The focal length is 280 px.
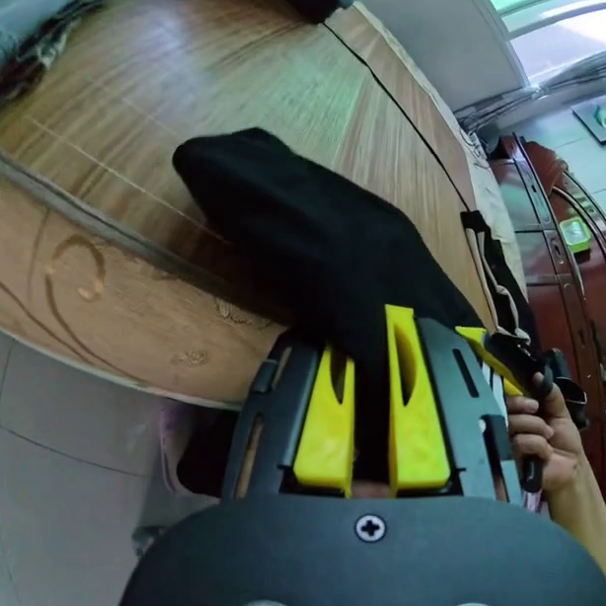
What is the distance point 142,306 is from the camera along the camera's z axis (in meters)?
0.176

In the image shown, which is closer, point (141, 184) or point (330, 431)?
point (330, 431)

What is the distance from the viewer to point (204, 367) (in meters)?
0.215

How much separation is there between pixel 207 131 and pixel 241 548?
0.273 metres

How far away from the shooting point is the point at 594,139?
0.919 meters

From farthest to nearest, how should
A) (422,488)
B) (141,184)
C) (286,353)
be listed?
(141,184) → (286,353) → (422,488)

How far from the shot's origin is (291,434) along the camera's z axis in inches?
2.76

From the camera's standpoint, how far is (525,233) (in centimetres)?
100.5

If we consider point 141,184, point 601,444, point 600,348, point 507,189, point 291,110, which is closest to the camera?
point 141,184

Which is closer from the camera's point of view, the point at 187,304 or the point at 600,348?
the point at 187,304

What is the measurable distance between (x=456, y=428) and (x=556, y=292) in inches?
48.78

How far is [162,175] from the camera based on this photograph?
0.184 m

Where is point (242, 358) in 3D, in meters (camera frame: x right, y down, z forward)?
(-0.049, 0.043, 0.221)

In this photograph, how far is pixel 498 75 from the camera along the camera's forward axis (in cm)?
121.7

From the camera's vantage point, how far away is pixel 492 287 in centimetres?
68.7

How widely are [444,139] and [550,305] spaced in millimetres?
786

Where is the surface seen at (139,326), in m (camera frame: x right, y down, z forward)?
(-0.115, 0.015, 0.181)

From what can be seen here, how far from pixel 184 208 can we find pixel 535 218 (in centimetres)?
149.9

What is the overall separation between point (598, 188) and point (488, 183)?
721mm

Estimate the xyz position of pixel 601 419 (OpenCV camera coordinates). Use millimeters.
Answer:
(998, 413, 524)

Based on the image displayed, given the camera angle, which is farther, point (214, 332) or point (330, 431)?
point (214, 332)

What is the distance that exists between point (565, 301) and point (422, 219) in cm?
88.1

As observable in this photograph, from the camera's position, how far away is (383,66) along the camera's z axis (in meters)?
0.626
